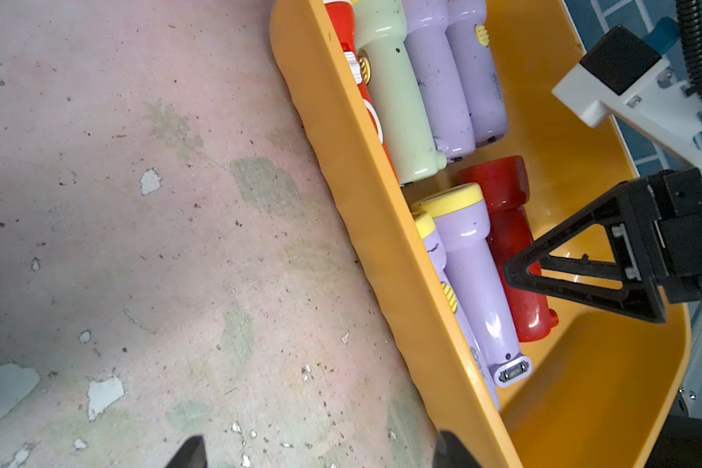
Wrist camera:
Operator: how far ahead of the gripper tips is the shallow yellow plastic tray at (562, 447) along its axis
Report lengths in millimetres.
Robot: 107
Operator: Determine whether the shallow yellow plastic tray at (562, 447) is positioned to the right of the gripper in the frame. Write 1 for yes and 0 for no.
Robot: 1
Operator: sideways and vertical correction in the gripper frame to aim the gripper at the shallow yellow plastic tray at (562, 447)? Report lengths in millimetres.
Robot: right by 160 / down by 162
